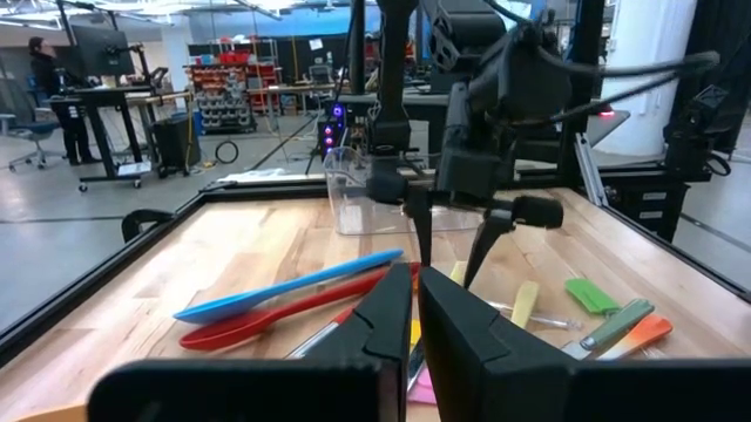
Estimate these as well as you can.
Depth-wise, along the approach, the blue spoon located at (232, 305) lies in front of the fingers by 225 millimetres.
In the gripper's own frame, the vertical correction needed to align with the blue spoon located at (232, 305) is 158 millimetres down.
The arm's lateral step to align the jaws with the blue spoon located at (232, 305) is 155 millimetres to the left.
